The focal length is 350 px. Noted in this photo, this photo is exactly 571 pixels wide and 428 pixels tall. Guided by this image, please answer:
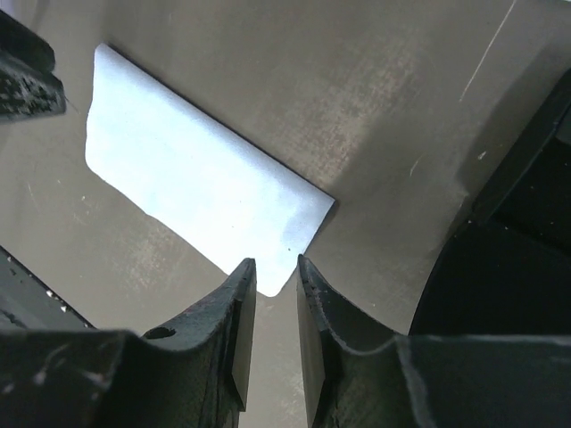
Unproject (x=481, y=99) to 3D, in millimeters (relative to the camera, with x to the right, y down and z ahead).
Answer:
(69, -41, 122)

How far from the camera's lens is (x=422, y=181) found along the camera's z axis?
0.457ft

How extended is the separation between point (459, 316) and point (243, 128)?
0.397 ft

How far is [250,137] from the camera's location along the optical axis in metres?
0.162

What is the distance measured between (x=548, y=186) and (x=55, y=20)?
24.0cm

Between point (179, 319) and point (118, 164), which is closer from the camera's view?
point (179, 319)

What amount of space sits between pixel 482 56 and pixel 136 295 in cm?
23.0

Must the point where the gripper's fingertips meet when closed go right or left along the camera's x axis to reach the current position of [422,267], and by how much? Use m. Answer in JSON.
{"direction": "right", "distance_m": 0.063}

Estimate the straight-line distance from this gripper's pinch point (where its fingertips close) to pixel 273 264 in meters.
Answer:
0.032

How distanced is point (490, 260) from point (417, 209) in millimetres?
33

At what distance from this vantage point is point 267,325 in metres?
0.198

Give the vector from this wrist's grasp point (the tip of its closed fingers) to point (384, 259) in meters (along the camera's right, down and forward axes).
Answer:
(0.048, -0.001, 0.008)

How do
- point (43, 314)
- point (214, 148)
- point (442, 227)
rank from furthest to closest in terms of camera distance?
point (43, 314), point (214, 148), point (442, 227)

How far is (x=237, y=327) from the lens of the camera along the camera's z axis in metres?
0.084

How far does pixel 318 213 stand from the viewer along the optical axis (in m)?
0.160

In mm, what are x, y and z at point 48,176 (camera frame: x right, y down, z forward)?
(-155, -27, 227)

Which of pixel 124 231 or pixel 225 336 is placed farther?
pixel 124 231

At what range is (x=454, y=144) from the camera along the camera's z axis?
13.0cm

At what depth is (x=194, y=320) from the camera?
0.083 meters

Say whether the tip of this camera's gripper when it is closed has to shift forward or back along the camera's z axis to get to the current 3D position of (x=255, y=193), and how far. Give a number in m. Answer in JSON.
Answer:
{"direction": "forward", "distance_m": 0.021}

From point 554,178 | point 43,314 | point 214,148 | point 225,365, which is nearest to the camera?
point 225,365

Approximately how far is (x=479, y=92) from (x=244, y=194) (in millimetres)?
107

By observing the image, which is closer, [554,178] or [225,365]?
[225,365]

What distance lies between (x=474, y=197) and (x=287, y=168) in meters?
0.077

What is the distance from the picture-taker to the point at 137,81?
174 millimetres

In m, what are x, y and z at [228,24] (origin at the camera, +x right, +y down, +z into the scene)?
(-0.024, -0.082, 0.147)

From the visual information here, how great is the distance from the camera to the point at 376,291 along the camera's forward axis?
6.46 inches
